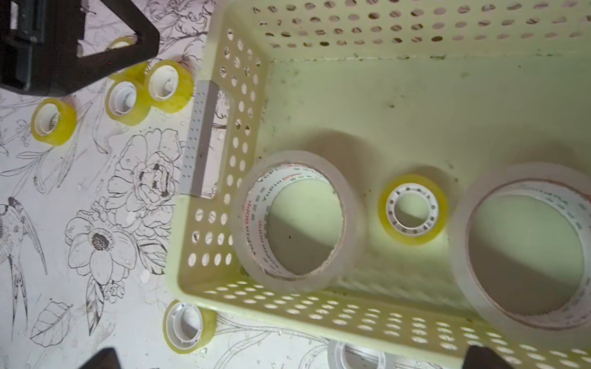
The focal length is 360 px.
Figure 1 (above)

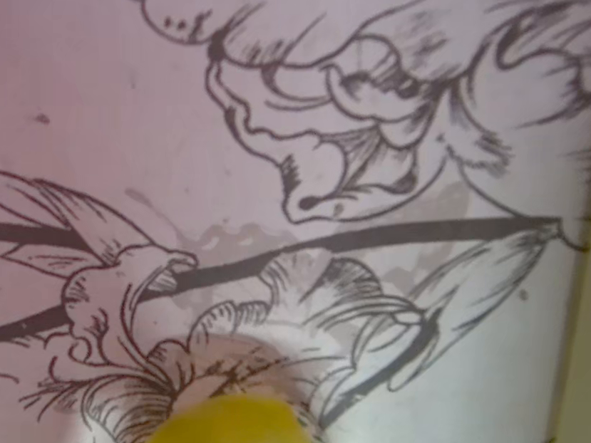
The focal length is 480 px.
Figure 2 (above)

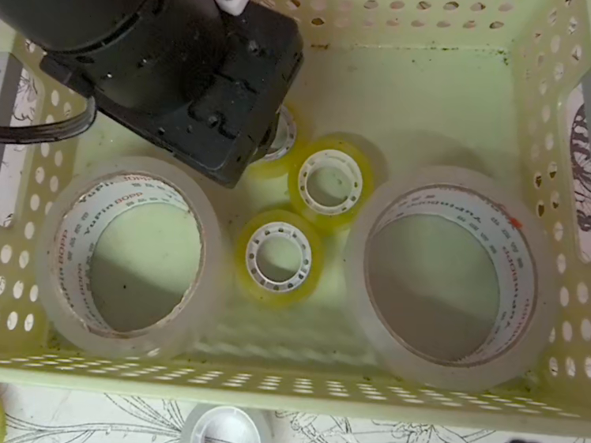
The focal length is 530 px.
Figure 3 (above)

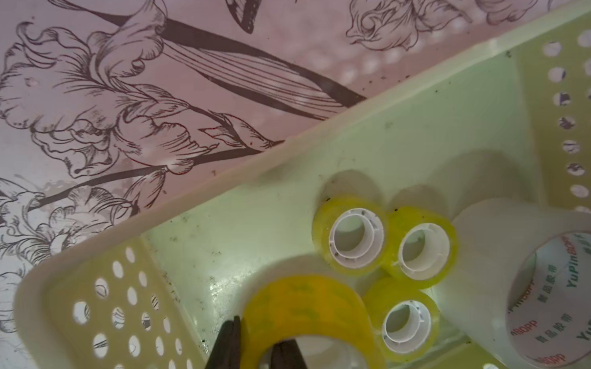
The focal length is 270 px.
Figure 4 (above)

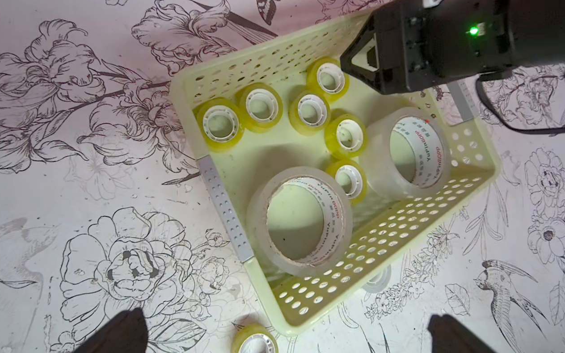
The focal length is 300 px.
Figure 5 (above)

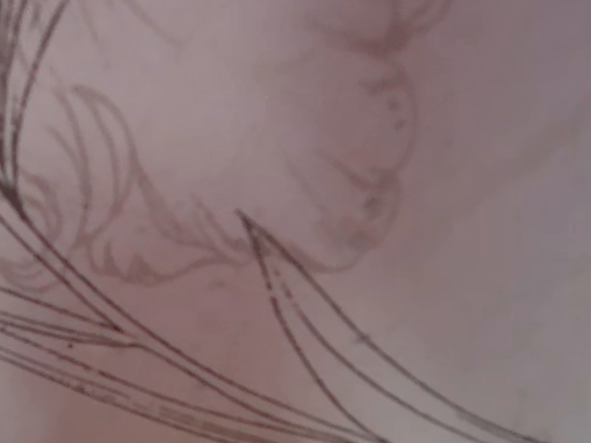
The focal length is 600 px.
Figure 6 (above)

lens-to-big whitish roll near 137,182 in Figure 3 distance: 28.6 cm
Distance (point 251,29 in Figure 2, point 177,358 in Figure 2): 5.8 cm
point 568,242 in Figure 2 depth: 11.6 cm
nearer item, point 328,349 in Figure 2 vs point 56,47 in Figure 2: point 56,47 in Figure 2
